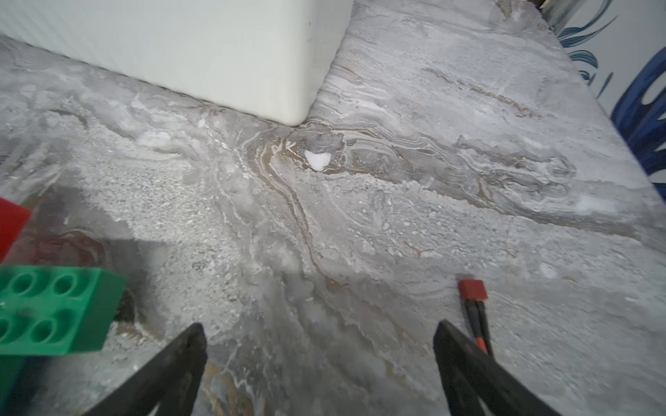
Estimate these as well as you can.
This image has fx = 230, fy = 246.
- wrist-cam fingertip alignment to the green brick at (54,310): left: 0.118 meters, up: 0.003 meters
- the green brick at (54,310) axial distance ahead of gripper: 0.008 meters
